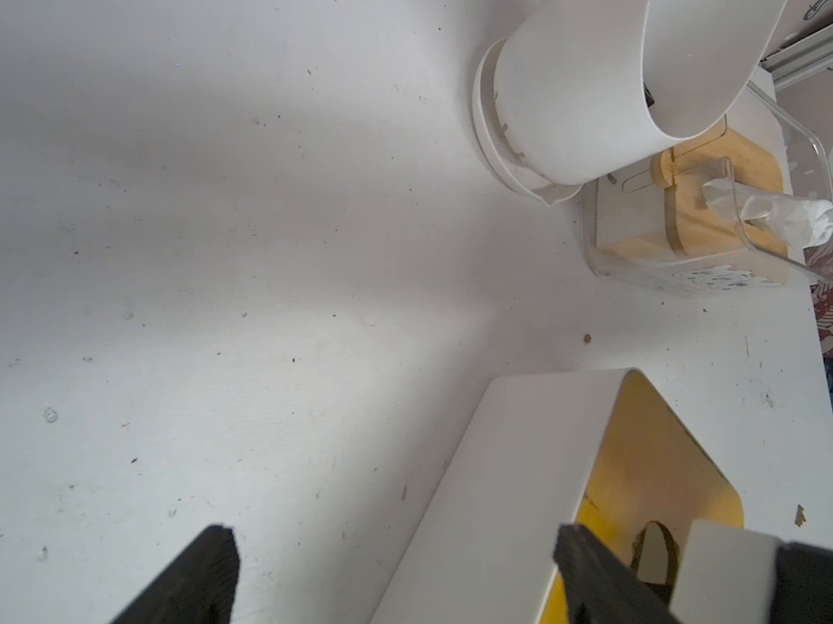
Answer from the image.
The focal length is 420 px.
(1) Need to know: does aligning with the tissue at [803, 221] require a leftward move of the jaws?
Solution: no
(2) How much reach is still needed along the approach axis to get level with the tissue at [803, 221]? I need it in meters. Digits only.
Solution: 0.182
